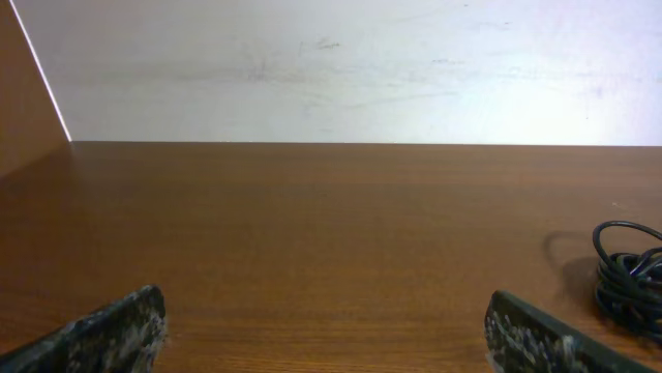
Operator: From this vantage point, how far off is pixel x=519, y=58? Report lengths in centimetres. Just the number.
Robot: 53.5
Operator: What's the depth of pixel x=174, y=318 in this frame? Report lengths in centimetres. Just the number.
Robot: 29.5
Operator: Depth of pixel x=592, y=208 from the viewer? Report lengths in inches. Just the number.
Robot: 17.1
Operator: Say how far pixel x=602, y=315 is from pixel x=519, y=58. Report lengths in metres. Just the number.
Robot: 0.406
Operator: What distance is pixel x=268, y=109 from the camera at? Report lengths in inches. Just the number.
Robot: 23.6
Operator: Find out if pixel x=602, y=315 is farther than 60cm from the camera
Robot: no
